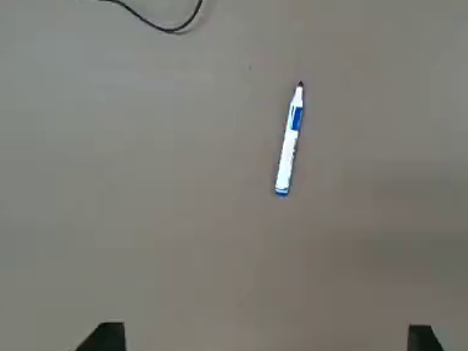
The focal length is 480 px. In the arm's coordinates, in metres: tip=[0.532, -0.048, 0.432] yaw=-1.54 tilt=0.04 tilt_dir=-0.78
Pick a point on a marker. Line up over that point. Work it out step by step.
Marker: at (296, 106)
Where the gripper would land: (283, 184)
Error right in the picture ≈ 0.017 m
Error up in the picture ≈ 0.091 m
Picture right, in the arm's axes = (cos(yaw), sin(yaw)) = (cos(-1.54), sin(-1.54)) = (0.031, -1.000)
Picture up, in the arm's axes = (-sin(yaw), cos(yaw)) = (1.000, 0.031)
Move = error right × picture right + error up × picture up = 0.017 × (0.031, -1.000) + 0.091 × (1.000, 0.031) = (0.092, -0.014) m
New position = tip + move = (0.532, -0.048) + (0.092, -0.014) = (0.624, -0.062) m
Distance to move = √(0.092² + (-0.014)²) = 0.093 m
Lined up before the move (within 0.02 m)? 0.093 ≥ 0.02, so no
